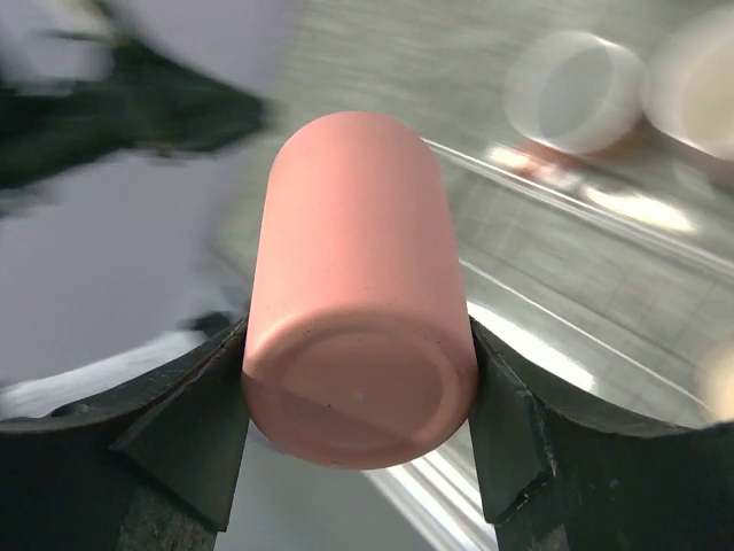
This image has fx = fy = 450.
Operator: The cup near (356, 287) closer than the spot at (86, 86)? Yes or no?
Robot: yes
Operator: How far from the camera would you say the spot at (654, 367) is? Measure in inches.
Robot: 14.5
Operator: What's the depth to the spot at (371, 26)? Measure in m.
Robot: 0.586
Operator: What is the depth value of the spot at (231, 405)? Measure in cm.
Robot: 11.6
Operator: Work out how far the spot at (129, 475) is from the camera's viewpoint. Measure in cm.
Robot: 7.0
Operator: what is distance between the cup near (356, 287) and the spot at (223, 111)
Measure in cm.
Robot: 27.0
